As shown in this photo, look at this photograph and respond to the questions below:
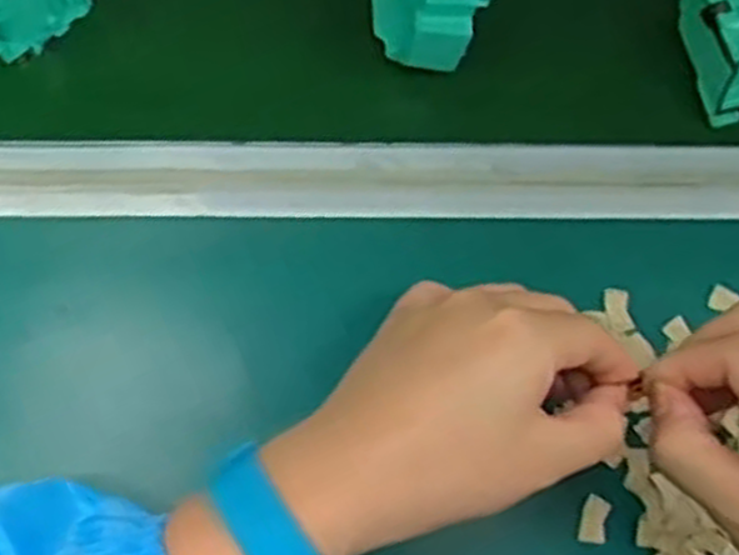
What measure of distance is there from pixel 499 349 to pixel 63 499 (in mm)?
170

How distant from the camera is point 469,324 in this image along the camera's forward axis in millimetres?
356

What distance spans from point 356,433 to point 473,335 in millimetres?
53

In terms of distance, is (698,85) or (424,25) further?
(698,85)

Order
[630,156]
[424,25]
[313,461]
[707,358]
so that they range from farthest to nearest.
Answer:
1. [630,156]
2. [424,25]
3. [707,358]
4. [313,461]

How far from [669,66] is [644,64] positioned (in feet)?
0.065

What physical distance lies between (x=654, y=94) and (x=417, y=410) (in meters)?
0.284

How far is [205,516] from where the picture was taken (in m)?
0.339

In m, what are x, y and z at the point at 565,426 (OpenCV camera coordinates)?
(0.068, 0.053, 0.366)

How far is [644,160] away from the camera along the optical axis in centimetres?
51.6

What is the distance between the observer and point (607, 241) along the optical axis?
513 millimetres

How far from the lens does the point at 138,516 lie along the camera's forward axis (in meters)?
0.361

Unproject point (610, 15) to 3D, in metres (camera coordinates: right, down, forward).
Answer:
(0.127, -0.140, 0.564)

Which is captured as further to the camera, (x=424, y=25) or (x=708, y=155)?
(x=708, y=155)

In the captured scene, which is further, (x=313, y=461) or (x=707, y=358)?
(x=707, y=358)

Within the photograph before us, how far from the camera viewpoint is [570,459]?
1.198ft

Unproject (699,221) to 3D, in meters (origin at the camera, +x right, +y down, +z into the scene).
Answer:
(0.162, -0.027, 0.525)

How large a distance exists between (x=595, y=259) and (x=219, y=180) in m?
0.188

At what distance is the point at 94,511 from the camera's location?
1.191ft

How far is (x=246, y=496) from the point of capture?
34.0cm

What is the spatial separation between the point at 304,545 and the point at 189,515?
4.4cm

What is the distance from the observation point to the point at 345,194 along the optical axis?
49.1 cm

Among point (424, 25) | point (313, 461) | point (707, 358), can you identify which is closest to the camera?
point (313, 461)
